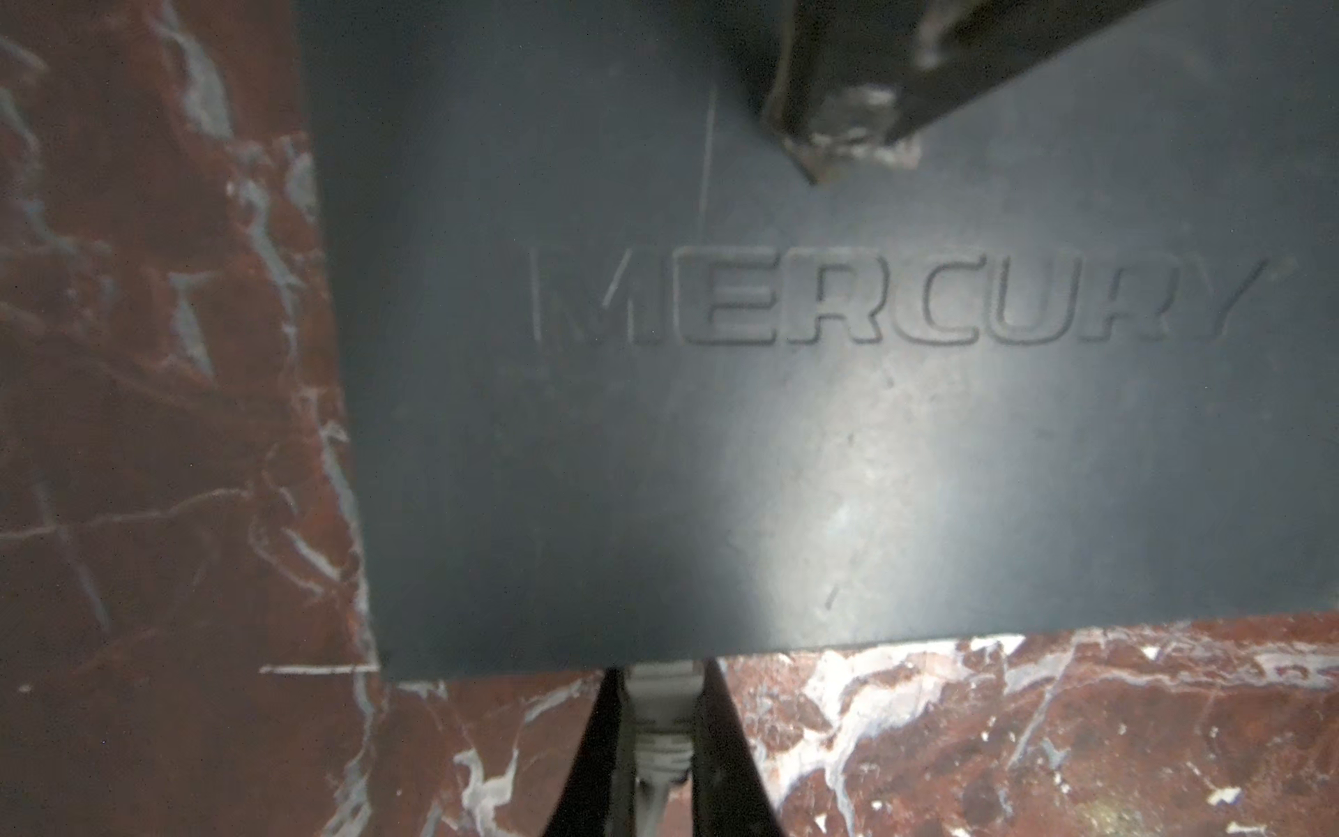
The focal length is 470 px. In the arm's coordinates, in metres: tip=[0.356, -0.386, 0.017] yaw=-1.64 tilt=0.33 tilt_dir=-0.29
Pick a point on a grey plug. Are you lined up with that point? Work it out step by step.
Grey plug: at (663, 696)
Where the gripper would land: (662, 689)
Gap right in the image ~ -0.001 m
Gap up in the image ~ 0.009 m
Image right, in the arm's axes = (cos(yaw), sin(yaw)) = (cos(-1.64), sin(-1.64)) = (-0.069, -0.998)
Image up, in the arm's axes = (-sin(yaw), cos(yaw)) = (0.998, -0.069)
Move = gap right * image right + gap up * image up = -0.001 * (-0.069, -0.998) + 0.009 * (0.998, -0.069) = (0.009, 0.000) m
New position = tip + move = (0.356, -0.386) + (0.009, 0.000) = (0.365, -0.386) m
Distance to move = sqrt(0.009**2 + 0.000**2) = 0.009 m
Lined up (within 0.02 m)? 0.009 < 0.02, so yes
